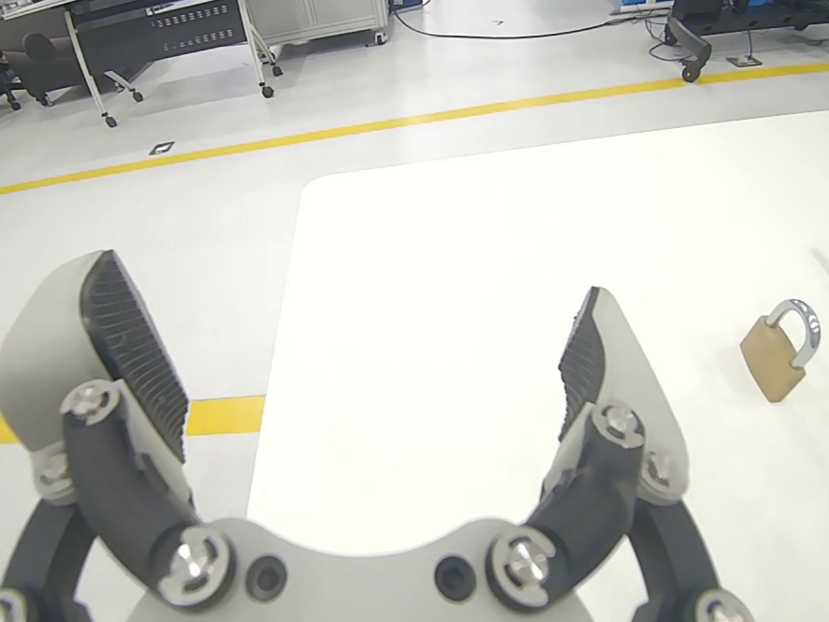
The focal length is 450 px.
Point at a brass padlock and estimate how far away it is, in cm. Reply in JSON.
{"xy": [776, 364], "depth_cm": 26.4}
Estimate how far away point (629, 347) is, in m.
0.099
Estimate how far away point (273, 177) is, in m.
2.016
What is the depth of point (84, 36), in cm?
264.3
